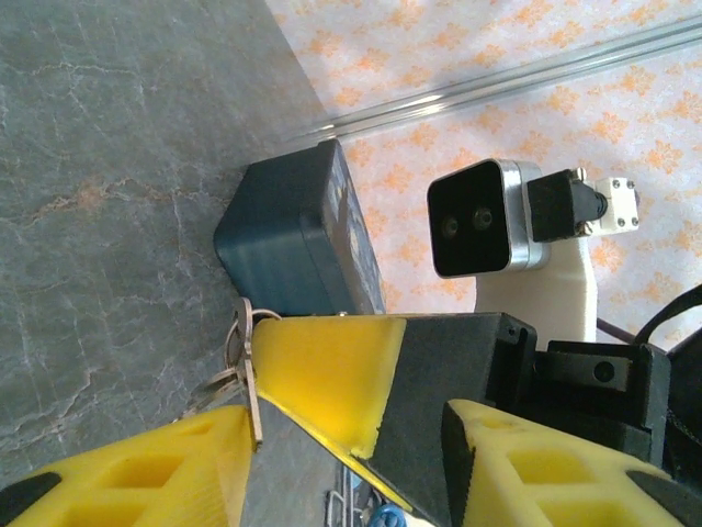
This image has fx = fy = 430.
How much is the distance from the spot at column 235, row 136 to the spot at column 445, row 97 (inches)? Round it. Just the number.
22

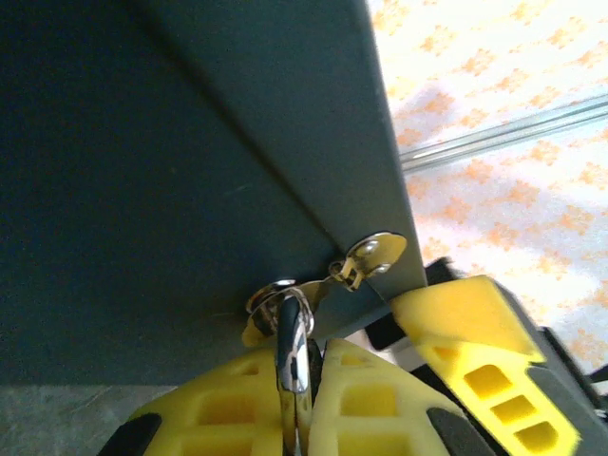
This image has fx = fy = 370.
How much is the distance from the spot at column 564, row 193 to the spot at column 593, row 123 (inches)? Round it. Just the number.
6

